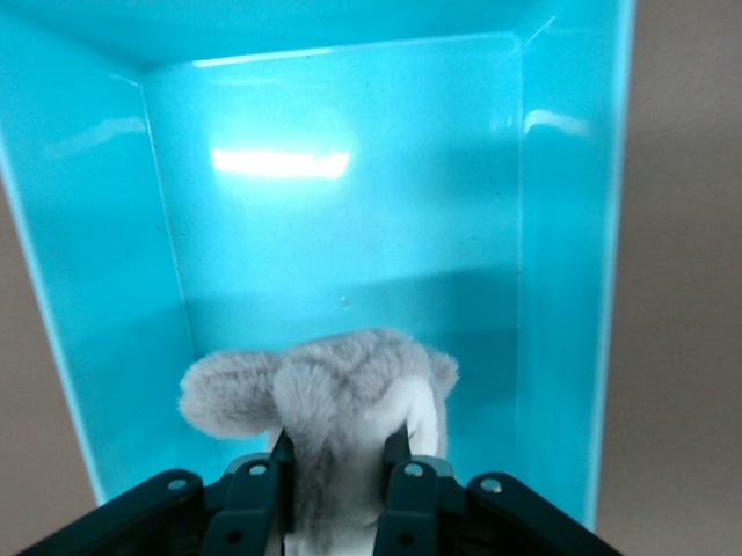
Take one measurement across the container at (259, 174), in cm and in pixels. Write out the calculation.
Physical span ≈ 24.3 cm
Opposite edges: (28, 262), (613, 262)
Span in pixels = 613 − 28 = 585 px
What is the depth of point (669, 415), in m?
0.300
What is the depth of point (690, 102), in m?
0.247
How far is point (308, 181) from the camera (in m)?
0.267
